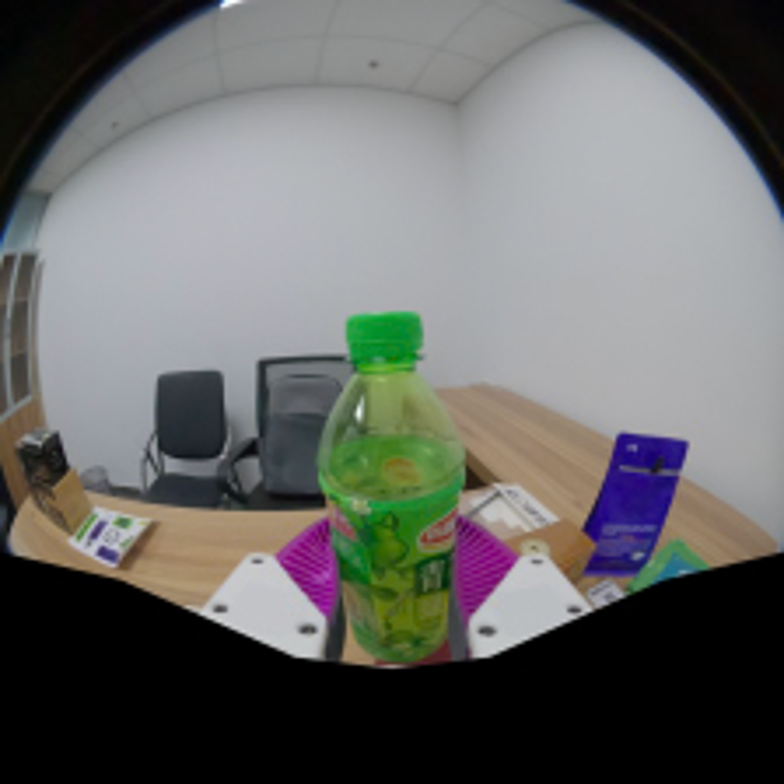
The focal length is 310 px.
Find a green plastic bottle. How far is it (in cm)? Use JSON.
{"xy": [390, 474], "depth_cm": 8.9}
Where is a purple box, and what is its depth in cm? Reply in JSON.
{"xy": [638, 498], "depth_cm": 25.3}
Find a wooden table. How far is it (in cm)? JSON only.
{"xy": [526, 439], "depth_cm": 74.5}
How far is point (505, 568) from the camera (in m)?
0.086
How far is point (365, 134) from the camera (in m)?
1.211
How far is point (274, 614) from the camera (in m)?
0.061
